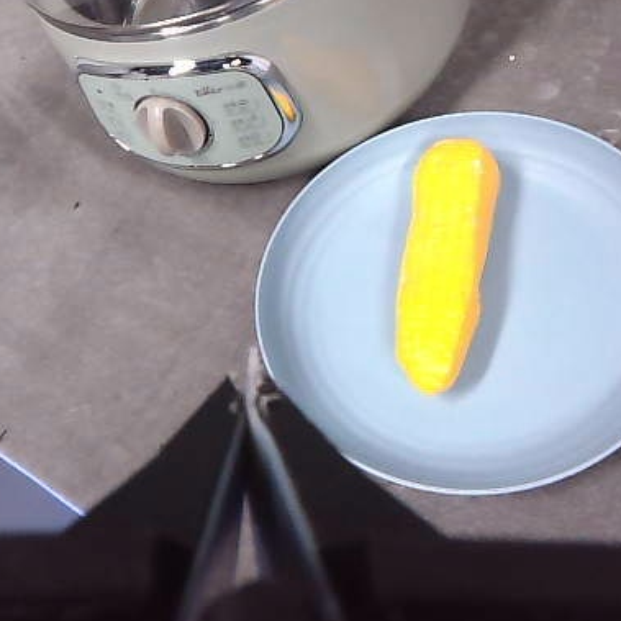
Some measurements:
Q1. To centre the yellow corn in a zoomed-in view, which direction should the view window pan, left or right?
A1. right

Q2. Would the yellow corn be cut away before the middle if you cropped the photo bit by bit from its left side?
A2. no

